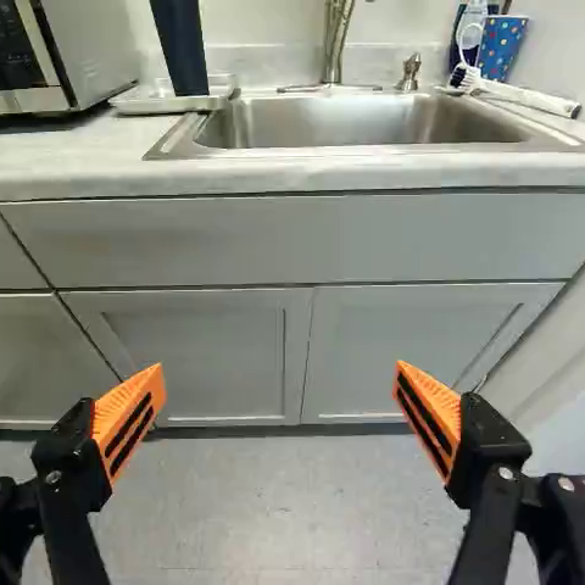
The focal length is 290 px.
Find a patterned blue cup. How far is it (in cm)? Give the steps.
Pixel: (501, 48)
Edge pixels: (482, 40), (520, 50)
Size in pixels = √((520 − 482)² + (50 − 40)²) = 39 px
Real size ≈ 9.0 cm
Distance from the camera = focal length × real size ÷ size in pixels = 290 × 9.0 ÷ 39 = 66.9 cm
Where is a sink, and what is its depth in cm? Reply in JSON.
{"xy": [363, 122], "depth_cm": 72.7}
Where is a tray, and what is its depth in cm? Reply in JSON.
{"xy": [173, 102], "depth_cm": 55.5}
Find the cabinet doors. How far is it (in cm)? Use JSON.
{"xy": [200, 354], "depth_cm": 65.3}
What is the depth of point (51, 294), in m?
0.511
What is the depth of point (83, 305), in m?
0.531
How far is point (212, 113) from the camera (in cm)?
57.8
